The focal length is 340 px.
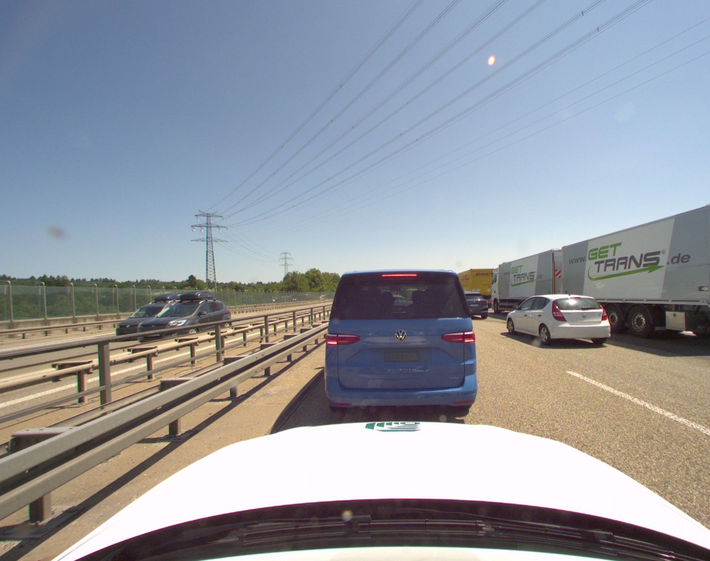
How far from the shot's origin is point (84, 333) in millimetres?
26075

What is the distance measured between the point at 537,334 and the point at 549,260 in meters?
8.12

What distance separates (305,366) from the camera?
7028 mm

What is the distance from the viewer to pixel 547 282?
16.2 m

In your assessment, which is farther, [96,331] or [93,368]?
[96,331]

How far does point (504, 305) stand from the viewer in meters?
23.4

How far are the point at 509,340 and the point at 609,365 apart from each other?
4017 millimetres

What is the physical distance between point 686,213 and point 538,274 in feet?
29.7

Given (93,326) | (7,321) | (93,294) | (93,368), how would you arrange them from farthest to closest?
(93,294), (93,326), (7,321), (93,368)

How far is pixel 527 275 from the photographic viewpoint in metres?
18.7

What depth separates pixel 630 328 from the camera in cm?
1069

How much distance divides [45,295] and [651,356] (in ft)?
110

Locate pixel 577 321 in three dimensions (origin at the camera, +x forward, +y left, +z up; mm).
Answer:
(8718, -6204, -1126)

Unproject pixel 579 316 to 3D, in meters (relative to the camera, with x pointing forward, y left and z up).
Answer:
(8.74, -6.29, -0.98)

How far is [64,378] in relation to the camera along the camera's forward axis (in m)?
5.37

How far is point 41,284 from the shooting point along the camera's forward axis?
998 inches

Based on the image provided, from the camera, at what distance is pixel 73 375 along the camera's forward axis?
5.49 m

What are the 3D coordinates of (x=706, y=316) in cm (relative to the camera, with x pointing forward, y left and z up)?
(826, -967, -96)

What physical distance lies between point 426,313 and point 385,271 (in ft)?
2.24

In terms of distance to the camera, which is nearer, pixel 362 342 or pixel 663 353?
pixel 362 342

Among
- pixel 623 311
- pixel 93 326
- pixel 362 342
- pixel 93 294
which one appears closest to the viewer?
pixel 362 342

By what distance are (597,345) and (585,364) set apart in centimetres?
297
